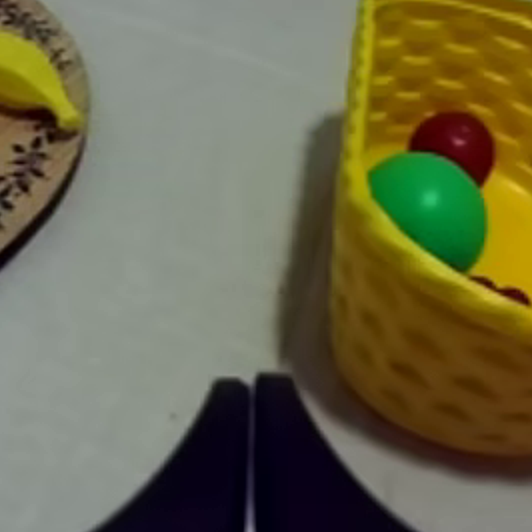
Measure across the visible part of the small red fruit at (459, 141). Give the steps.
True size ≈ 4.2 cm
Endpoints: (421, 122), (492, 158)
Apparent size = √((492 - 421)² + (158 - 122)²) = 80 px
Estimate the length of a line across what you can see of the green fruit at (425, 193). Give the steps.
True size ≈ 5.7 cm
Endpoints: (390, 158), (481, 249)
Apparent size = √((481 - 390)² + (249 - 158)²) = 129 px
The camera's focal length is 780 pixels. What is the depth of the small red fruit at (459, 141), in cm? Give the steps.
Distance = focal length × true size / apparent size = 780 × 4.2 / 80 = 41.0 cm
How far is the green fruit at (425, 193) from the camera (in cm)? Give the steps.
Distance = focal length × true size / apparent size = 780 × 5.7 / 129 = 34.5 cm
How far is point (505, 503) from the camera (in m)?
0.297
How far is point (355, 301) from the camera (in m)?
0.276
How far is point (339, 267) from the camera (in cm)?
28.3
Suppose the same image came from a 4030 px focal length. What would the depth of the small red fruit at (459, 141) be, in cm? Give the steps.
Distance = focal length × true size / apparent size = 4030 × 4.2 / 80 = 211.6 cm
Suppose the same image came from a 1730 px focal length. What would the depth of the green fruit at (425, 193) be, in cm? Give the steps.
Distance = focal length × true size / apparent size = 1730 × 5.7 / 129 = 76.4 cm
